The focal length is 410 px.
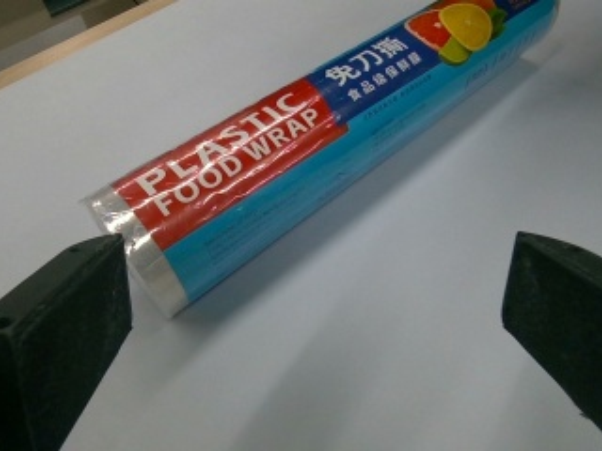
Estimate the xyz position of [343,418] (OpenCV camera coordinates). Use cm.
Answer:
(1.5, 7.1, 15.1)

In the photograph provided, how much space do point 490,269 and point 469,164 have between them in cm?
7.1

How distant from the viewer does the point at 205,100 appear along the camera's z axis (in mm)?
298

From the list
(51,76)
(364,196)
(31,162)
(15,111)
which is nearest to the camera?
(364,196)

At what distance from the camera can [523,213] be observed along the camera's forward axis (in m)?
0.206

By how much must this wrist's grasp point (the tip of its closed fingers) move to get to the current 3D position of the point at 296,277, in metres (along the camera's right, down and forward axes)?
(-0.004, 0.017, 0.078)

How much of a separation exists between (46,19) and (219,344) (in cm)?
141.8

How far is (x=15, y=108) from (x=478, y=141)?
348mm

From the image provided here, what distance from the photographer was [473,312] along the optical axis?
6.85 inches

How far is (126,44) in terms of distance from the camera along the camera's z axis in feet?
1.240

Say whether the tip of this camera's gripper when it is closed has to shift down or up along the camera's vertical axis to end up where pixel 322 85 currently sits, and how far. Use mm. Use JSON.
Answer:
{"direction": "up", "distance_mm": 74}

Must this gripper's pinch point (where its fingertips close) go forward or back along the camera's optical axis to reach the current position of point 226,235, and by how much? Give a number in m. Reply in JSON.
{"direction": "forward", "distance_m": 0.053}

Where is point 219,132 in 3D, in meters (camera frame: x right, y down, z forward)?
(-0.036, -0.041, 0.177)

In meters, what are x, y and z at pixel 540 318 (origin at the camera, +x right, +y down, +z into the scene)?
(0.051, 0.020, 0.090)

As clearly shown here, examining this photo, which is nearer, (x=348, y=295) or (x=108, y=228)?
(x=108, y=228)

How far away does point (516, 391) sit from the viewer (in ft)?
0.502

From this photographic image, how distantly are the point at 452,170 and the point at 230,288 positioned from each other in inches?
5.39

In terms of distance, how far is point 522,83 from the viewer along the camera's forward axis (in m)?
0.280

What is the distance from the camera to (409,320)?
17.4 centimetres

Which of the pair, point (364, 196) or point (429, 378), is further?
point (364, 196)

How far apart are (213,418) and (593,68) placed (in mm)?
319

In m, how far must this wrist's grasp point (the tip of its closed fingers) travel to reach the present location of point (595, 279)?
0.064

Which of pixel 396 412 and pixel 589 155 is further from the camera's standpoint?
pixel 589 155

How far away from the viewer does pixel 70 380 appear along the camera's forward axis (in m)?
0.069

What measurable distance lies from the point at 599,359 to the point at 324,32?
0.340m

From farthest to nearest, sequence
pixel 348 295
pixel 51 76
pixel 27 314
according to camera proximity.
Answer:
pixel 51 76, pixel 348 295, pixel 27 314

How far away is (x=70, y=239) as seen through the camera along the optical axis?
8.52 inches
